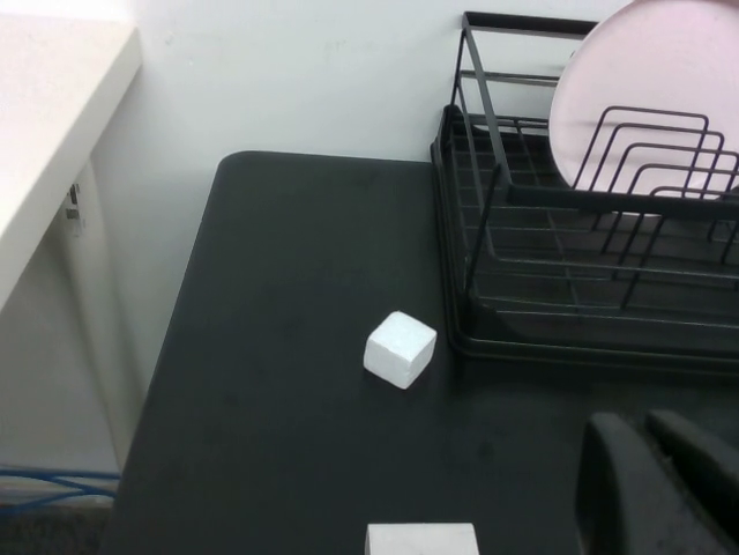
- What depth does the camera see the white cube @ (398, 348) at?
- about 48.0 centimetres
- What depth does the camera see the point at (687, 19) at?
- about 52.7 centimetres
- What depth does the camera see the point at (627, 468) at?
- about 9.1 centimetres
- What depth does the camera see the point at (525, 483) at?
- about 43.5 centimetres
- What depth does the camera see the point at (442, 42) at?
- about 65.0 centimetres
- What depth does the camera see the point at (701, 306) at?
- about 55.8 centimetres
